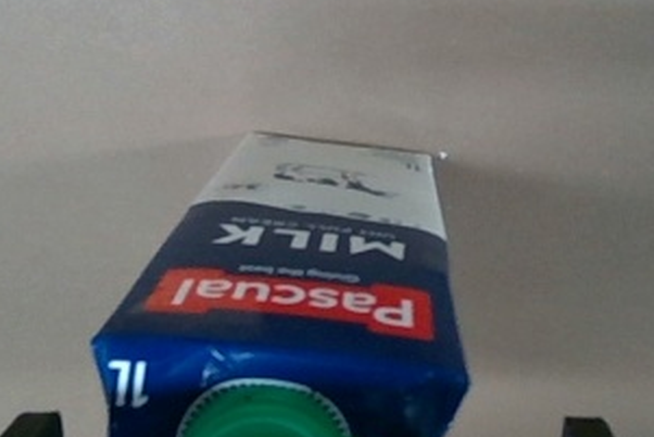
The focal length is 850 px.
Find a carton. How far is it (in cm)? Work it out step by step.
Location: (294, 314)
Edge pixels: (105, 390), (451, 424)
Size in pixels = √((451 − 105)² + (424 − 390)²) = 348 px
True size ≈ 6.3 cm
Distance from the camera = focal length × true size ÷ size in pixels = 850 × 6.3 ÷ 348 = 15.4 cm
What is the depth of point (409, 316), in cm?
17.3
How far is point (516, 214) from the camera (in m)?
0.345
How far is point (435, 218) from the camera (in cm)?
24.7
